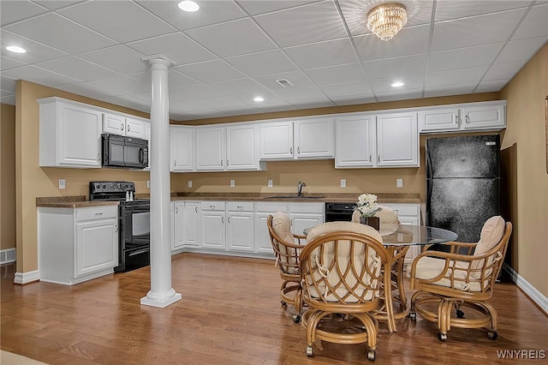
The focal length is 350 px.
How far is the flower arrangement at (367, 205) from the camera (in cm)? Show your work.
Endpoints: (354, 208), (381, 208)
Physical size ≈ 21.8 cm
Size in the image = 381 − 354 = 27 px
Distance from the camera = focal length × physical size ÷ size in the image = 350 × 21.8 ÷ 27 = 282.6 cm
